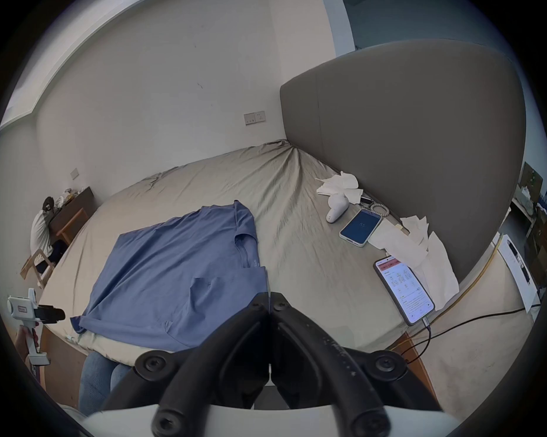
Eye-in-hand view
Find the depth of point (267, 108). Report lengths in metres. around 1.225 m
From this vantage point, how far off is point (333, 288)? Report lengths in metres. around 0.303 m
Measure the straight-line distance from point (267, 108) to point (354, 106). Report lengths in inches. around 40.8 in
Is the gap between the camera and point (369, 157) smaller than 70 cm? yes
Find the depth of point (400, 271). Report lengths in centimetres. around 27.9 cm
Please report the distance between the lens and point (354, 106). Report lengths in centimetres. around 42.1 cm
